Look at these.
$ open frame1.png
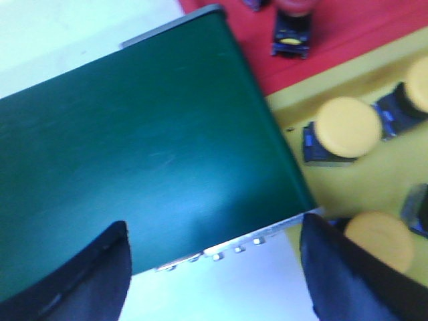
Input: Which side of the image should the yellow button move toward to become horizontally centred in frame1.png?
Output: left
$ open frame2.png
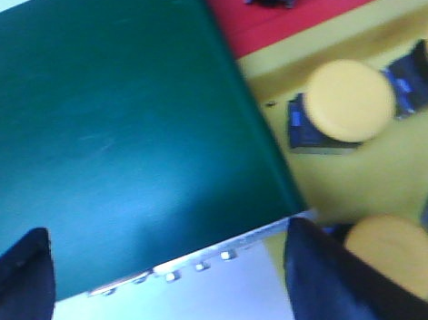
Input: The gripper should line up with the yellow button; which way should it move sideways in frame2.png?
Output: right
